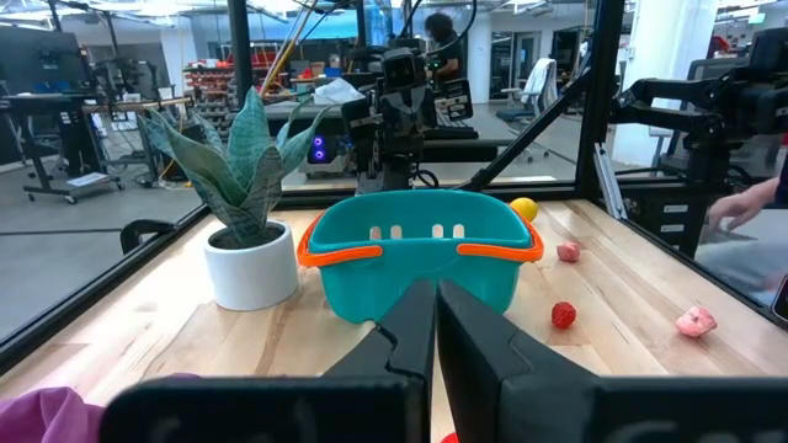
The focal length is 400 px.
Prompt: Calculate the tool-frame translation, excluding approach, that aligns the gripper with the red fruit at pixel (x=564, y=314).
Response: You'd move 16.0 cm to the right and 16.9 cm down.

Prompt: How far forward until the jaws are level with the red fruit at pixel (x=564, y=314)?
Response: Approximately 25.6 cm.

